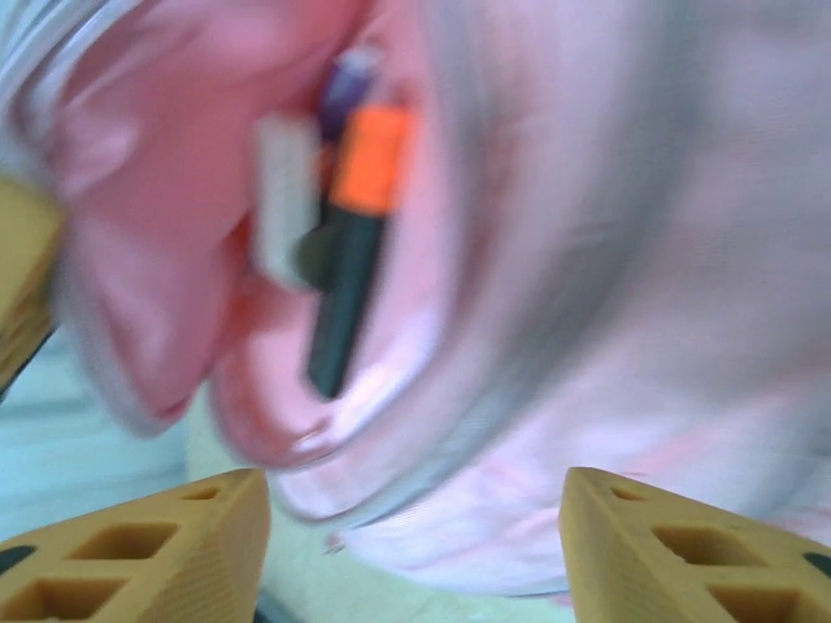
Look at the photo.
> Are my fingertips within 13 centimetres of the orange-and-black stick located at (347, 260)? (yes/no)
Yes.
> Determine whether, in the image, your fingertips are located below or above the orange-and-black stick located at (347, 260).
Below.
